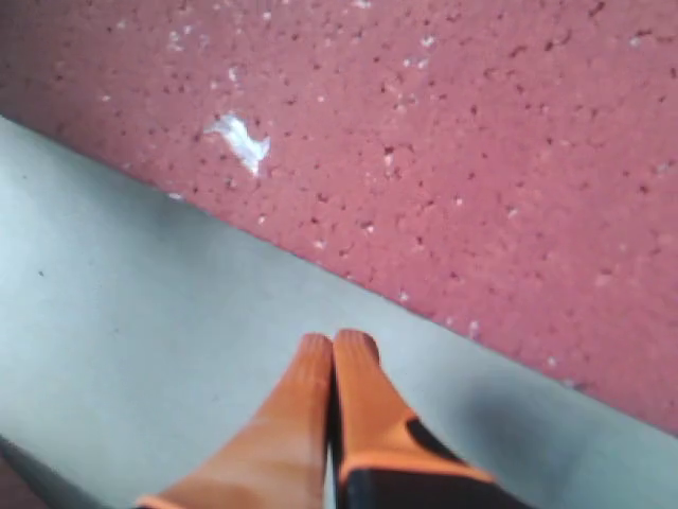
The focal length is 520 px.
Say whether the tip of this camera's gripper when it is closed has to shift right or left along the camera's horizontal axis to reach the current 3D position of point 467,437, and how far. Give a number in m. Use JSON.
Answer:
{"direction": "right", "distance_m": 0.037}

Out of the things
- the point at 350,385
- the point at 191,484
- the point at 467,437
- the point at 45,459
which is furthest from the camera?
the point at 45,459

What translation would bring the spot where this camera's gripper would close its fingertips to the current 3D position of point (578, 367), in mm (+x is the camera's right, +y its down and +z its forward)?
(48, -5, -17)

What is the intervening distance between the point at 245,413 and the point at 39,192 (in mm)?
101

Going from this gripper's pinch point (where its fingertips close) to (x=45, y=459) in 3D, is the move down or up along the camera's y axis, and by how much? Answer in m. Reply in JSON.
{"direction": "down", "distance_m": 0.044}

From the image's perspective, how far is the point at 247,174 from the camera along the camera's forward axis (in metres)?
0.113

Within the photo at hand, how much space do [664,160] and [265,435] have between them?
8.9 cm

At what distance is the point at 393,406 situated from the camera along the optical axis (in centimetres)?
8.5

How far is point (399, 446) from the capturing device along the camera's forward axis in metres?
0.073

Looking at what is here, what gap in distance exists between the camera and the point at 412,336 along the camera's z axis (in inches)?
6.00

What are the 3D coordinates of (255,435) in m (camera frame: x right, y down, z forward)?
(-0.012, 0.029, 0.075)

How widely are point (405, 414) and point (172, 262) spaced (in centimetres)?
11.1

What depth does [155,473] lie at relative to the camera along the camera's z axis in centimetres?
16.9

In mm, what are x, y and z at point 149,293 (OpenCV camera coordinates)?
(-62, 20, 172)

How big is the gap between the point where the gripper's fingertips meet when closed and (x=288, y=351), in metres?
0.045

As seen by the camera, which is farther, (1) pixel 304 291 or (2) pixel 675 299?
(1) pixel 304 291

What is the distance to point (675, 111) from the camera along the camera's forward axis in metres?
0.101

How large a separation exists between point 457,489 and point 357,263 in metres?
0.052

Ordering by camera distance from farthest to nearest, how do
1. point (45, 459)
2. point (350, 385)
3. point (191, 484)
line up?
point (45, 459), point (350, 385), point (191, 484)

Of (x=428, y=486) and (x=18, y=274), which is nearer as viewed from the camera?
(x=428, y=486)

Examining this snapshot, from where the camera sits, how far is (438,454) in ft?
0.237

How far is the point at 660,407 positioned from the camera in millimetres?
100

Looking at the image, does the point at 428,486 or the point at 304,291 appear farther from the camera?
the point at 304,291

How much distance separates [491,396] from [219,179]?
9.2cm

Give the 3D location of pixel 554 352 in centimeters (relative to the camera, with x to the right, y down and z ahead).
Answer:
(4.3, 2.4, 10.5)

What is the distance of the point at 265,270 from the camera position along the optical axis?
0.548 feet

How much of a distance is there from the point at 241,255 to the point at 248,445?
10.0 cm
